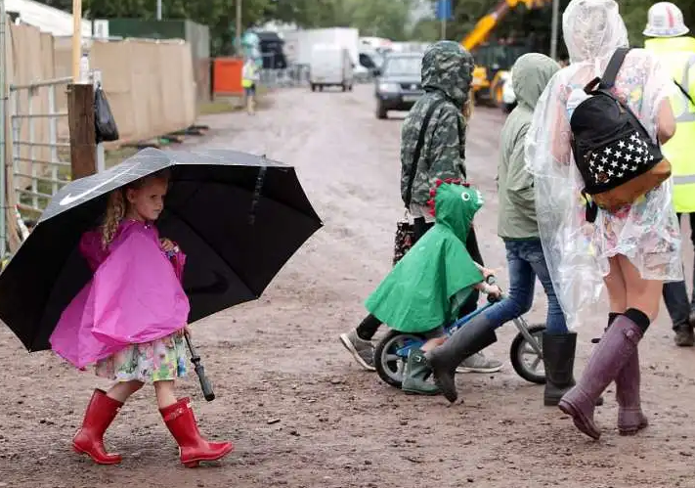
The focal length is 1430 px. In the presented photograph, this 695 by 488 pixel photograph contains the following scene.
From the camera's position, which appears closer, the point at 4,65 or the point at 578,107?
the point at 578,107

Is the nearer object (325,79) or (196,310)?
(196,310)

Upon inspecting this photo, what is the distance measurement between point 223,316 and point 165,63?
1835 cm

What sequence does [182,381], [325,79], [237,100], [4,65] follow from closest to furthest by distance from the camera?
1. [182,381]
2. [4,65]
3. [237,100]
4. [325,79]

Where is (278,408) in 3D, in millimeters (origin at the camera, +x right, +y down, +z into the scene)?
(-337, 796, 6916)

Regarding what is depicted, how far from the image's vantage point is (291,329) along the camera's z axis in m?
9.20

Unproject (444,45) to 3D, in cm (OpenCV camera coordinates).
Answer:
(50, -103, 739)

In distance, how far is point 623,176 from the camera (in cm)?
596

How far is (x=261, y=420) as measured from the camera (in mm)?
6662

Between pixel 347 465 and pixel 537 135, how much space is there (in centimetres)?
172

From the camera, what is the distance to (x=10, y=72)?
38.8 ft

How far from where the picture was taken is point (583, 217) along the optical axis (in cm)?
632

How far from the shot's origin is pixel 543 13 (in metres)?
41.8

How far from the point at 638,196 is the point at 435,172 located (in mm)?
1521

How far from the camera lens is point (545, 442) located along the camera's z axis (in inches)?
244

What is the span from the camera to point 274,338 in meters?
8.86

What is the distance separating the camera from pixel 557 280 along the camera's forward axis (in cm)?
647

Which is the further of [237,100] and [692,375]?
[237,100]

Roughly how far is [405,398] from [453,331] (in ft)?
1.63

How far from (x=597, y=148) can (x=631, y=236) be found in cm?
42

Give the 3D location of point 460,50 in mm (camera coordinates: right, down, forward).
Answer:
(586, -1001, 7369)

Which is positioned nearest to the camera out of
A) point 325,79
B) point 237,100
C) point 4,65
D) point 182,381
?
point 182,381

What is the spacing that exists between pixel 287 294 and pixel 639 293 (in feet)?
15.6
